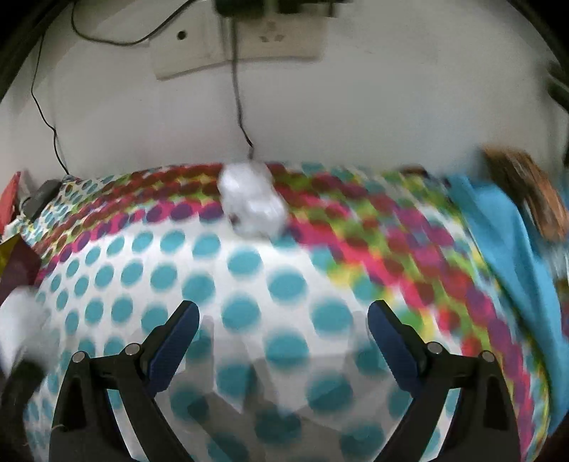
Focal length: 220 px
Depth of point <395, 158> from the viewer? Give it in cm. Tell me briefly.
Relative to the camera, point <395, 158> sits at a depth of 21.0 cm.
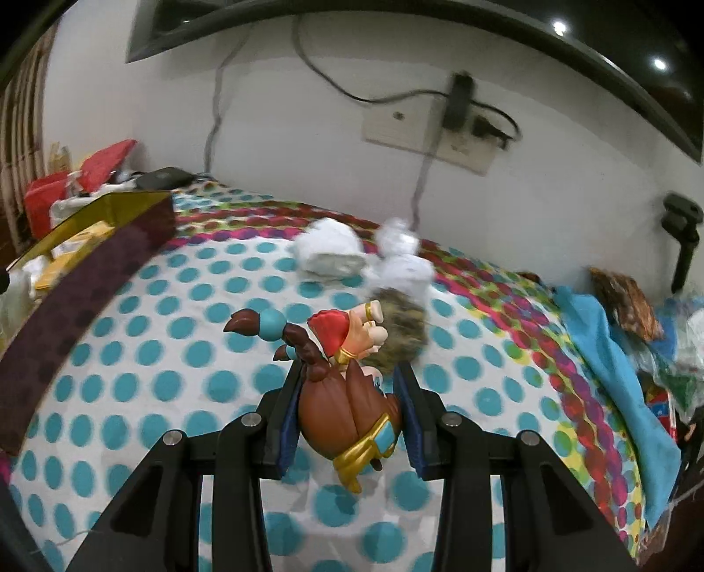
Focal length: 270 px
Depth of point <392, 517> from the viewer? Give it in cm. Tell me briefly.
Relative to the camera, point <392, 517> sits at a depth of 10.6 cm.
